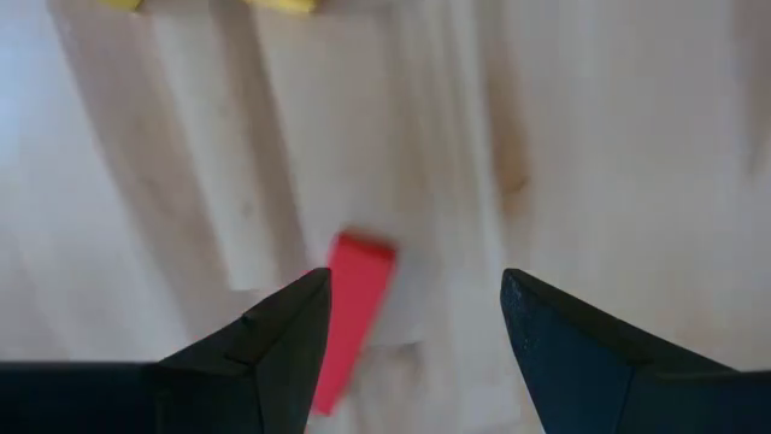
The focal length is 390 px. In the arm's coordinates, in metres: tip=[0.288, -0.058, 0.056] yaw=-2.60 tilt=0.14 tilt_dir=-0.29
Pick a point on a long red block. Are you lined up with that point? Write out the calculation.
Long red block: pixel (363, 259)
Going straight down, the gripper lands at: (425, 226)
Error right in the image ≈ -0.027 m
Error up in the image ≈ -0.012 m
Image right, in the arm's axes = (cos(yaw), sin(yaw)) = (cos(-2.60), sin(-2.60)) = (-0.857, -0.516)
Image up, in the arm's axes = (-sin(yaw), cos(yaw)) = (0.516, -0.857)
Move = error right × image right + error up × image up = -0.027 × (-0.857, -0.516) + (-0.012) × (0.516, -0.857) = (0.017, 0.024) m
Target = tip + move = (0.288, -0.058) + (0.017, 0.024) = (0.305, -0.034) m
Length of the move = √(0.017² + 0.024²) = 0.029 m
Lined up (within 0.02 m)? 0.029 ≥ 0.02, so no
